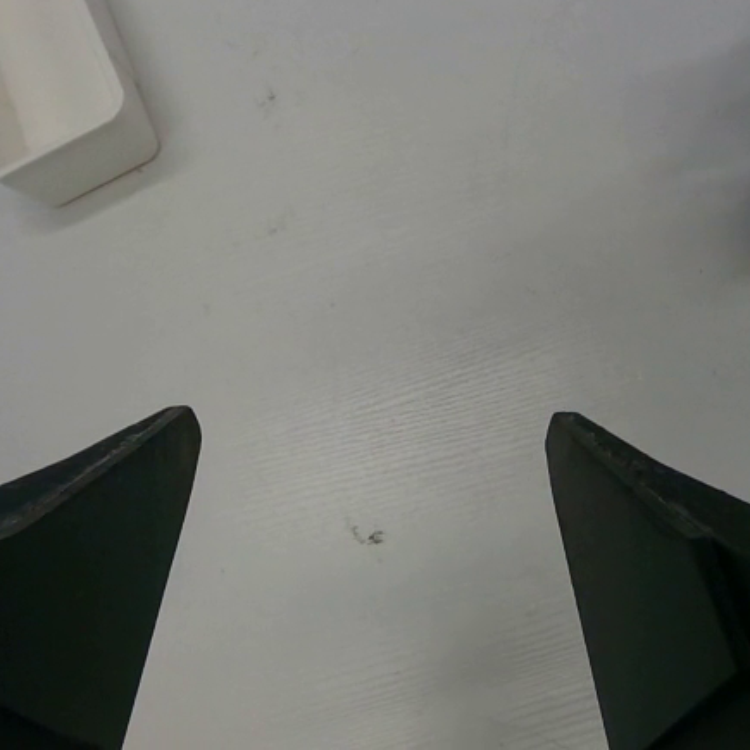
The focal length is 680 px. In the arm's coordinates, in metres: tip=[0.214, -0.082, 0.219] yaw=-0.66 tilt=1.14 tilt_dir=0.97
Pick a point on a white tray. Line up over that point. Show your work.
White tray: pixel (85, 137)
Spot straight below the gripper: (442, 480)
Gap right in the picture ≈ -0.189 m
Gap up in the picture ≈ 0.181 m
Picture right, in the arm's axes = (cos(yaw), sin(yaw)) = (cos(-0.66), sin(-0.66)) = (0.790, -0.613)
Picture up, in the arm's axes = (-sin(yaw), cos(yaw)) = (0.613, 0.790)
Move = gap right × picture right + gap up × picture up = -0.189 × (0.790, -0.613) + 0.181 × (0.613, 0.790) = (-0.038, 0.259) m
Goal = tip + move = (0.214, -0.082) + (-0.038, 0.259) = (0.176, 0.177) m
Length of the move = √((-0.038)² + 0.259²) = 0.262 m
Lined up before the move (within 0.02 m)? 0.262 ≥ 0.02, so no
